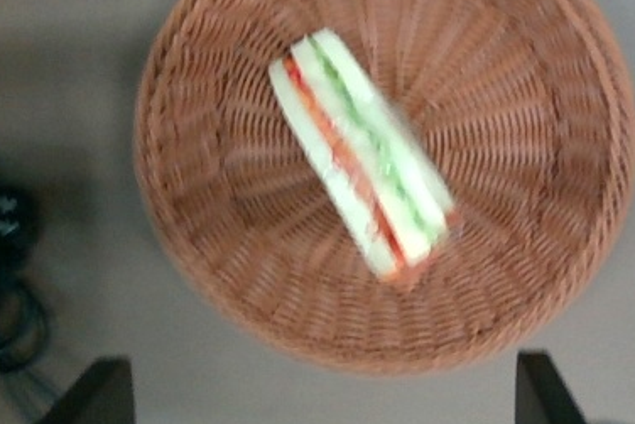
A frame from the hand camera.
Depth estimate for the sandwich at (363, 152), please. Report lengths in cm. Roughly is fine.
about 35 centimetres
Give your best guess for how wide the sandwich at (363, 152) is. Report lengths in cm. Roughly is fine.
about 5 centimetres
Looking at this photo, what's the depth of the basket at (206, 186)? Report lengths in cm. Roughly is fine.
about 42 centimetres
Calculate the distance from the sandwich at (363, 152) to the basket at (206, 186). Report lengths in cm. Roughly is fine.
about 13 centimetres
